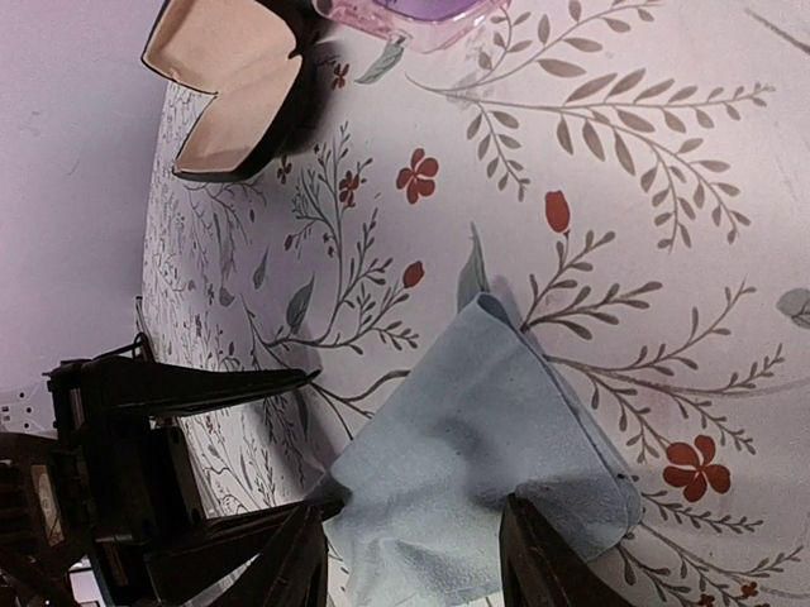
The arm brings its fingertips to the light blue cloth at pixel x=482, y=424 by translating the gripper 1.8 centimetres to the right, 1.4 centimetres up and 2.0 centimetres forward.
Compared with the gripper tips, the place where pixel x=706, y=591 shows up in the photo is lower.
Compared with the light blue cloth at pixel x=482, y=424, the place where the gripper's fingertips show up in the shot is lower.
